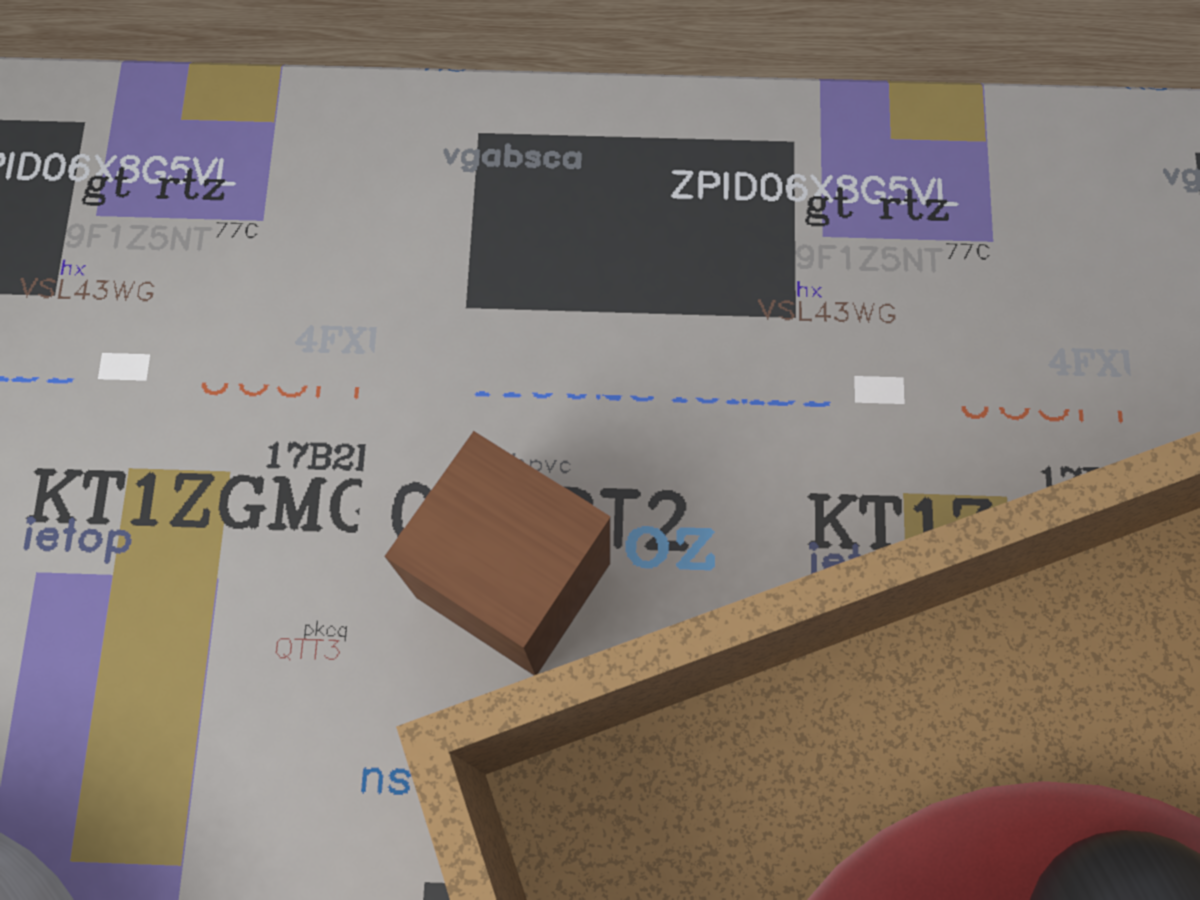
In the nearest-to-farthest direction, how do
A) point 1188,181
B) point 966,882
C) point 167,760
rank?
point 966,882 → point 167,760 → point 1188,181

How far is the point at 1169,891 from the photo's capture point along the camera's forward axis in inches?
9.64

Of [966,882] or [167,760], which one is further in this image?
[167,760]

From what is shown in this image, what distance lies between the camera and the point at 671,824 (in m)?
0.295

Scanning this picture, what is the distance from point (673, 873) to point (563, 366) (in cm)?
12.6

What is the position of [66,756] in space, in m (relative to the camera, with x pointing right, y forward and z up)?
(-0.125, 0.304, -0.072)

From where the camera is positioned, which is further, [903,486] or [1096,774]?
[903,486]

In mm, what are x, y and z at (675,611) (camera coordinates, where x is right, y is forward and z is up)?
(18, 313, -39)

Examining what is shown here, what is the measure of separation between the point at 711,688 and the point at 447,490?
7.9 centimetres

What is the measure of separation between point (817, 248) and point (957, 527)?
121mm

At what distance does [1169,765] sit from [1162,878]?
58mm

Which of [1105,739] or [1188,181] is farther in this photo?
[1188,181]

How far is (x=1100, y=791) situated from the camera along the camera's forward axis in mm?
279

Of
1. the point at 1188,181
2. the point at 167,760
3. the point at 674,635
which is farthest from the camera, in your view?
the point at 1188,181

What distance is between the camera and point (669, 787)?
11.72 inches

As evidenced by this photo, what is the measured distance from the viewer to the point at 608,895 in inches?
11.45

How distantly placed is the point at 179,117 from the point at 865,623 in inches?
8.95

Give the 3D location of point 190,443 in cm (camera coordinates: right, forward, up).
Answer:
(-10.3, 32.6, 0.2)

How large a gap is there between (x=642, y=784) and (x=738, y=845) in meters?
0.026

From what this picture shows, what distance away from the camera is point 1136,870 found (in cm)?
24.9

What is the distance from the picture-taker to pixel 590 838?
294mm

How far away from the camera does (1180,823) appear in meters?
0.277

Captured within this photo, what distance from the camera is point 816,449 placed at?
1.065ft
